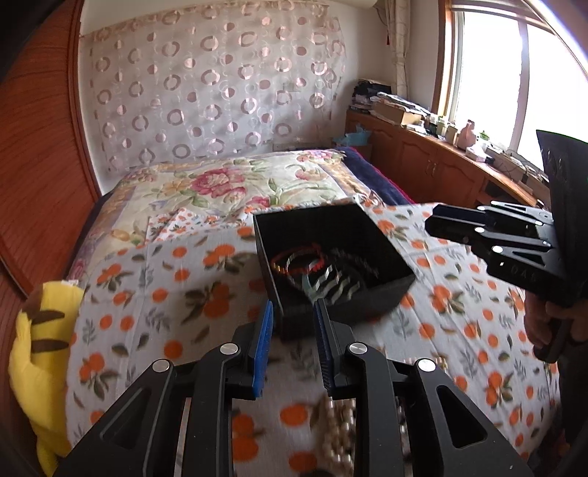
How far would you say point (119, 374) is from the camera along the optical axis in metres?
0.146

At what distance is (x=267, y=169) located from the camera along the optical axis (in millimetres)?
1115

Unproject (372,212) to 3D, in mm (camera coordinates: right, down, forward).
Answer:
(129, -62, 353)

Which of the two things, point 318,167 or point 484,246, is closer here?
point 484,246

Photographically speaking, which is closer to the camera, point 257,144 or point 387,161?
point 387,161

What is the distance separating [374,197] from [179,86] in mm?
1728

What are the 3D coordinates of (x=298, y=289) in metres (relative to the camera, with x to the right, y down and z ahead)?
(0.004, 0.040, 0.223)

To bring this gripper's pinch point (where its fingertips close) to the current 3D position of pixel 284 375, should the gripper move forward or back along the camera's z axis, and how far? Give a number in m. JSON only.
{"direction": "forward", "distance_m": 0.040}

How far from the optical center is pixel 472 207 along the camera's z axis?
101.9 cm

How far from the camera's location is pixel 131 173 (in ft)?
3.408

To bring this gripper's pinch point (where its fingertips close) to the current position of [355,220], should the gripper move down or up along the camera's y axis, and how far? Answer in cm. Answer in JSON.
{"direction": "up", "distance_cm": 7.0}

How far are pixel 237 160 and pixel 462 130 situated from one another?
1.532 metres

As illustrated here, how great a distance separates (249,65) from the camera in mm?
1382

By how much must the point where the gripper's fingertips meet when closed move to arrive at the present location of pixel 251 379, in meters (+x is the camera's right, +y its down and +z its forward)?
(-0.014, 0.009, -0.065)

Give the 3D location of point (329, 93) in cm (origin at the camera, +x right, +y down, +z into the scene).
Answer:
(32.9, -145.5, 172.6)

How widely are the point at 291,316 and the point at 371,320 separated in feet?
0.328

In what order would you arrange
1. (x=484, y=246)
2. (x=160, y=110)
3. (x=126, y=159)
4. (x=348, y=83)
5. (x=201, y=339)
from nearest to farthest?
(x=484, y=246)
(x=201, y=339)
(x=160, y=110)
(x=126, y=159)
(x=348, y=83)

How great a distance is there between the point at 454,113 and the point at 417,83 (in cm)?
44.2

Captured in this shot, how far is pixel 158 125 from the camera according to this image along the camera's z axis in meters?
1.442

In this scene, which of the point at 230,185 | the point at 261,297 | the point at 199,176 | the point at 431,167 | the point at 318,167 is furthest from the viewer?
the point at 431,167

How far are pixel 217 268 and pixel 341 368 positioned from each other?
0.216 metres

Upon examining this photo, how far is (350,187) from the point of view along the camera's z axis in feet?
3.323

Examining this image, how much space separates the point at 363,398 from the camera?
0.054 metres

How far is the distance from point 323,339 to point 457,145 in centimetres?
177.9

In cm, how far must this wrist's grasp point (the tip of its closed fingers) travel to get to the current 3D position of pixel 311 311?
3.6

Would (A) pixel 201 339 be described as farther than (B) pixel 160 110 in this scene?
No

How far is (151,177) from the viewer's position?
1009mm
